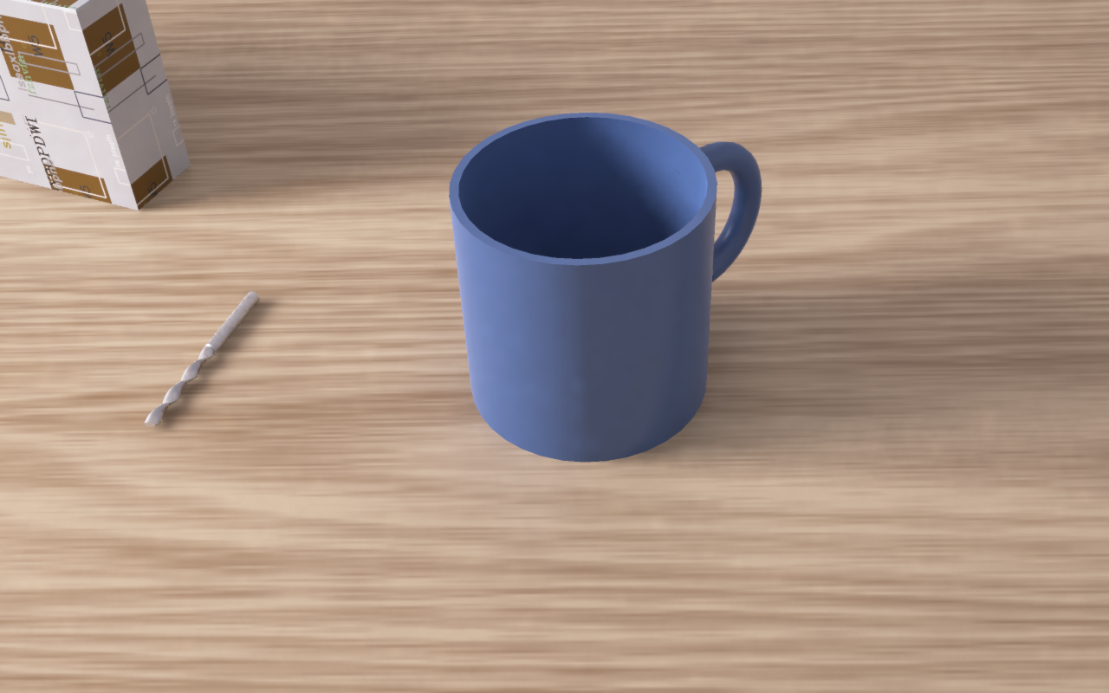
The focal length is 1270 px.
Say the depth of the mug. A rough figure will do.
about 38 centimeters

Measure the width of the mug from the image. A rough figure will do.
about 9 centimeters

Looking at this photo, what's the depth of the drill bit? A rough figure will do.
about 47 centimeters

